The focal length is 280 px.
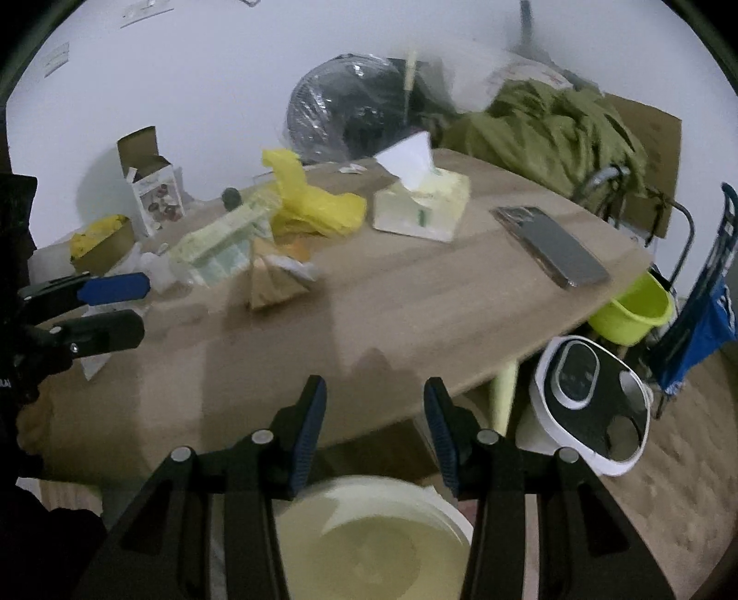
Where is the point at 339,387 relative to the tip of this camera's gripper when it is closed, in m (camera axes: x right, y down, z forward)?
(-0.023, 0.015, 0.050)

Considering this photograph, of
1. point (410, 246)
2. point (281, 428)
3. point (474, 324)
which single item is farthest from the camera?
point (410, 246)

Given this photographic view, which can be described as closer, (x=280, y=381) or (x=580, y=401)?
(x=280, y=381)

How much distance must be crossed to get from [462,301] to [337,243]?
158mm

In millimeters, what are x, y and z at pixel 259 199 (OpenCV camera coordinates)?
(-118, -112, 262)

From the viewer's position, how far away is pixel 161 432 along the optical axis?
0.151m

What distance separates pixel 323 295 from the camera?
0.248m

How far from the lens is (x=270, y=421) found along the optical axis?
0.162m

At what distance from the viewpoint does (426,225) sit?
0.950 feet

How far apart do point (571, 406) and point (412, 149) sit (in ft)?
2.006

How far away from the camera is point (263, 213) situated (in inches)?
8.97

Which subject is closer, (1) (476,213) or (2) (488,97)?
(1) (476,213)

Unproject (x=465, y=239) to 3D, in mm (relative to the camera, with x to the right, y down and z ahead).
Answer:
(103, -76, 298)

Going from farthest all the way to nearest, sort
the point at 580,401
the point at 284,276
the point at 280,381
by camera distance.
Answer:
the point at 580,401, the point at 284,276, the point at 280,381

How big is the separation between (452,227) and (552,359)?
0.534 meters

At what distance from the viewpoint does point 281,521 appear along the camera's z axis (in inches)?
8.40

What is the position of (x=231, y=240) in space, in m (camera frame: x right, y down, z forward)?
(-0.132, -0.062, 0.234)

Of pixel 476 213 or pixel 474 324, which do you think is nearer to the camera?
pixel 474 324

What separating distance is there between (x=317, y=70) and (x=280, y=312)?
796mm

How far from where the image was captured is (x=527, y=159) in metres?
0.480

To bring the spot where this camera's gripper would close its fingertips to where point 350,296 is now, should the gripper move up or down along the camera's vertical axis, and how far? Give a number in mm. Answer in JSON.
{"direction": "up", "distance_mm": 46}

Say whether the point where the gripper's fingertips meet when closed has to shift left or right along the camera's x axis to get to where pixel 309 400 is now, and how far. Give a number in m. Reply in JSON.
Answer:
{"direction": "left", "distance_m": 0.025}

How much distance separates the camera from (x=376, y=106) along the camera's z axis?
1.995ft

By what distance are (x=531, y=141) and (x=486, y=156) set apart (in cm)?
12.1

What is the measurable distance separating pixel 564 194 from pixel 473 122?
0.904 feet

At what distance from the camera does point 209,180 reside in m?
0.696

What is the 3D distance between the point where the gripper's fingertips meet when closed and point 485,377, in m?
0.095
